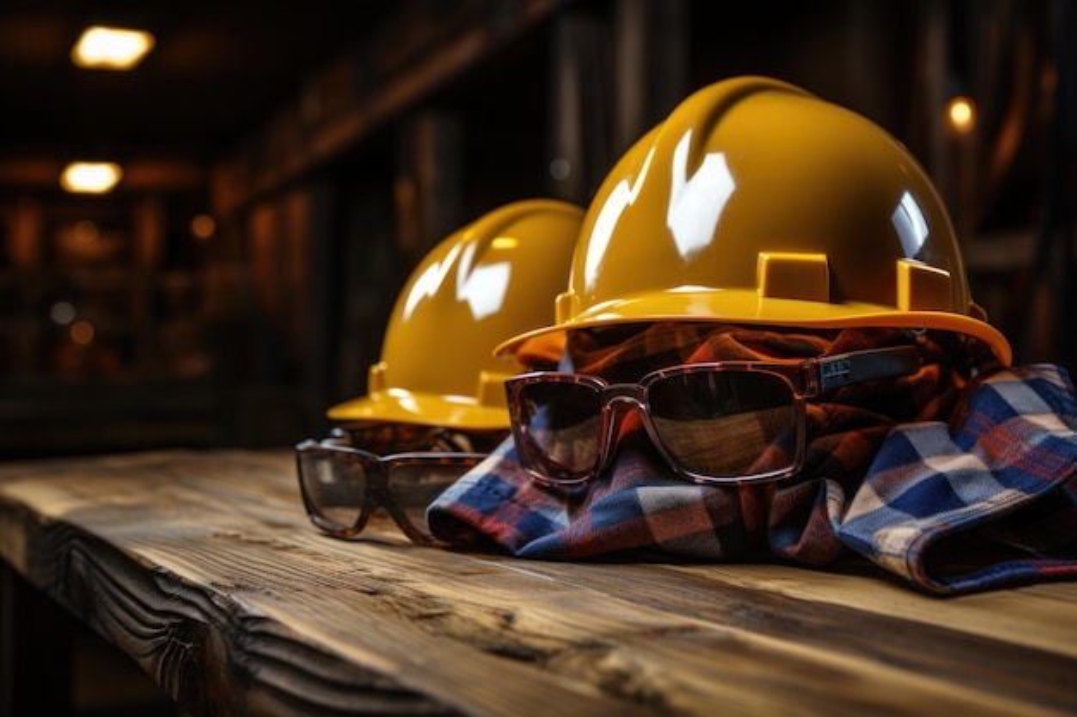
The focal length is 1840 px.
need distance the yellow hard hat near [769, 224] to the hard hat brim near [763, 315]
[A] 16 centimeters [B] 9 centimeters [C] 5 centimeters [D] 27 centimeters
C
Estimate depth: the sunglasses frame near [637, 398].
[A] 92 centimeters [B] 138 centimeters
A
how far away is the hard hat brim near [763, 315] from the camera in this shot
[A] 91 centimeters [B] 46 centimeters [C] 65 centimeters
A
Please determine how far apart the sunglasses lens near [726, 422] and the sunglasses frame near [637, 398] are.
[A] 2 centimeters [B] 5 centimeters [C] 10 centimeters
B
